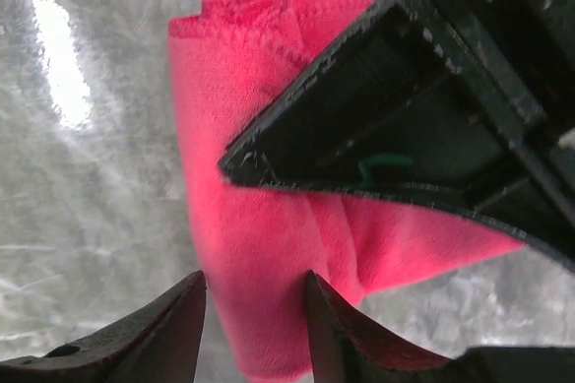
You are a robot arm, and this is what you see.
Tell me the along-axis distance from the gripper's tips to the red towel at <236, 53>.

51 millimetres.

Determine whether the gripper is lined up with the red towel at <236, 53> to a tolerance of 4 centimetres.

No.

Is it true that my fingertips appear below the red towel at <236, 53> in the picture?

Yes.

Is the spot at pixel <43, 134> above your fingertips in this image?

Yes.

